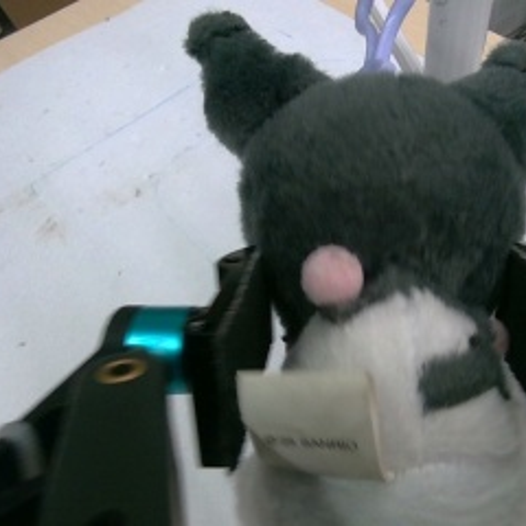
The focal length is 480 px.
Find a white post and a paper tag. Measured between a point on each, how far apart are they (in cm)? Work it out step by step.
White post: at (456, 31), depth ≈ 15.2 cm
Paper tag: at (307, 408), depth ≈ 7.1 cm
Gap across the image ≈ 10.5 cm
Depth gap = 15.2 - 7.1 = 8.1 cm
Total distance = √(gap across the image² + depth gap²) = √(10.5² + 8.1²) = 13.3 cm
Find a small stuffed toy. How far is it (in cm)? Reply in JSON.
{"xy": [389, 158], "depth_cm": 8.4}
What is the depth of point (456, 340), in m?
0.082
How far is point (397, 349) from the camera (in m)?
0.080
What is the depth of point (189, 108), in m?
0.329
